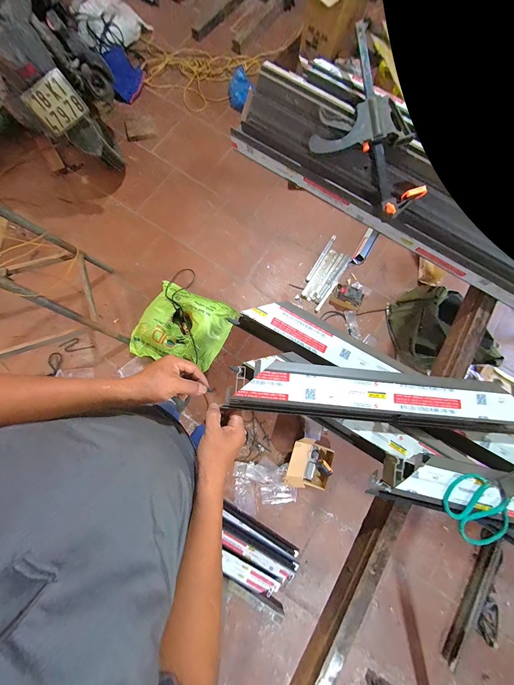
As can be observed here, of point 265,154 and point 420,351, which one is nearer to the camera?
point 265,154

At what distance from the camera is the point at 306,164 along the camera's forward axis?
53.9 centimetres

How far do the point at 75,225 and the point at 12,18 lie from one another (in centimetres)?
71.5

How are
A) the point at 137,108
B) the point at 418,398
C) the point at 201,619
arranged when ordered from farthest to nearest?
1. the point at 137,108
2. the point at 418,398
3. the point at 201,619

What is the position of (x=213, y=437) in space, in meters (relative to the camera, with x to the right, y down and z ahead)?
(-0.071, 0.156, 0.396)

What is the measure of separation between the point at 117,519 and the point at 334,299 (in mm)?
1368

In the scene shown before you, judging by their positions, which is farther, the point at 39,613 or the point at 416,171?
the point at 416,171

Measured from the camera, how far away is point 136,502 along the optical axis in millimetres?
266

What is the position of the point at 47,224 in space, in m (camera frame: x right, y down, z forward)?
(-1.106, -0.625, 1.280)

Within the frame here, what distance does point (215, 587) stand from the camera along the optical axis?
317 mm

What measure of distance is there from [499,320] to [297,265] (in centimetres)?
126.4

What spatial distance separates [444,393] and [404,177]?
1.504ft

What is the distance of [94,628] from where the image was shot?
171 mm

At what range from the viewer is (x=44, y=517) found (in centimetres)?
19.2

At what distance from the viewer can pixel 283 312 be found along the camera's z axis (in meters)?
0.485

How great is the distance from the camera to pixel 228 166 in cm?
159.4

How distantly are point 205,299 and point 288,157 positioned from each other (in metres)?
0.859

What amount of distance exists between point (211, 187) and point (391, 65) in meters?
1.178

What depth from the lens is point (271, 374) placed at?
41.6cm

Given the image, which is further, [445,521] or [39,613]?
[445,521]

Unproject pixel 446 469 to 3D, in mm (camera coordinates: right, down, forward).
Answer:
(311, 209, 398)

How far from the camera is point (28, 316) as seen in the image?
4.244 ft

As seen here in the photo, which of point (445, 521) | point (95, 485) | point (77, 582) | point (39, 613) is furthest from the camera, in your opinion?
point (445, 521)
